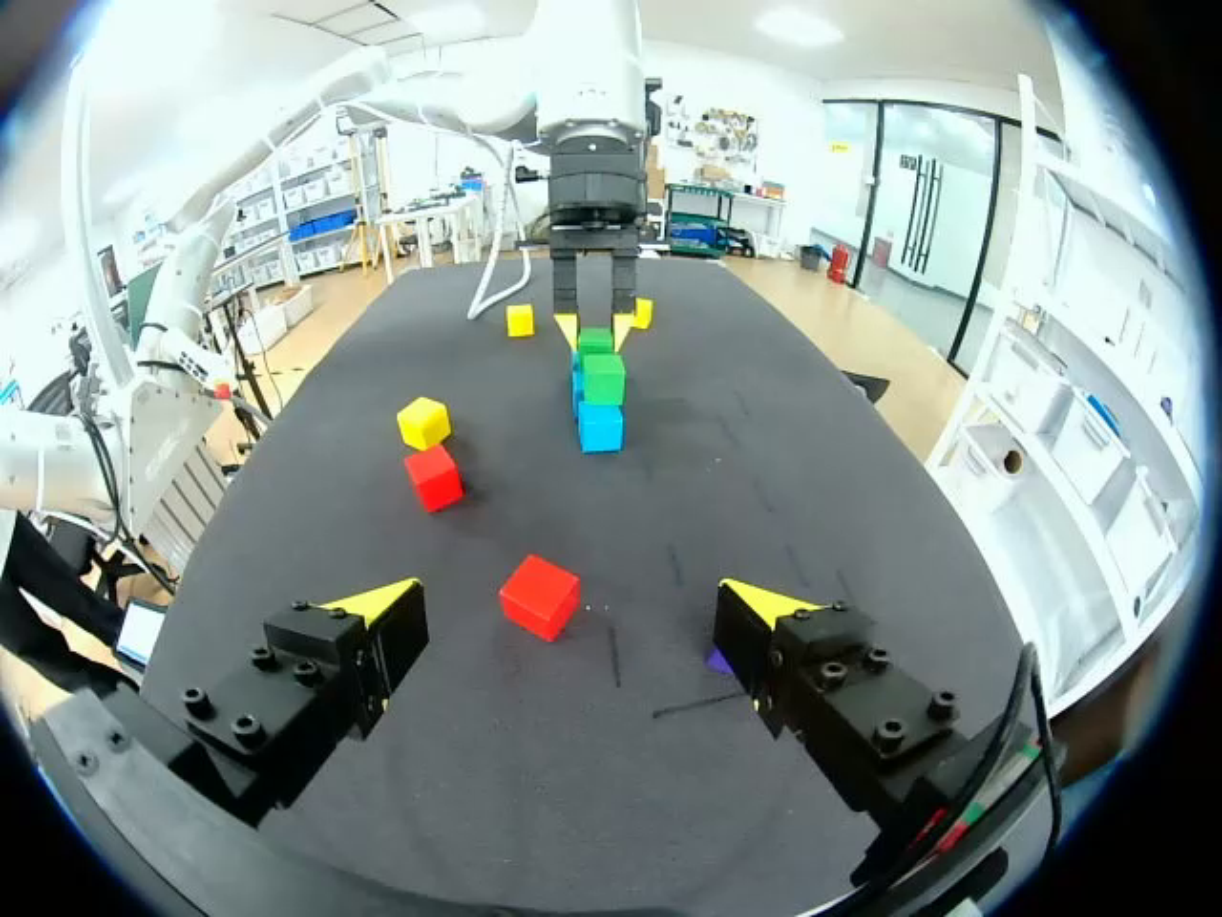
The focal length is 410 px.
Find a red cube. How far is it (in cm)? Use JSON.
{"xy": [434, 476], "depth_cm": 25.2}
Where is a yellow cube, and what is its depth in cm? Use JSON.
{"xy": [426, 419], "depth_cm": 29.9}
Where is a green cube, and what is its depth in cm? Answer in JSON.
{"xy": [604, 373], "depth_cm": 29.5}
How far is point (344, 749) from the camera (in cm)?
13.5
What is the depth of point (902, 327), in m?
2.783
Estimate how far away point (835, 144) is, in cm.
314.1
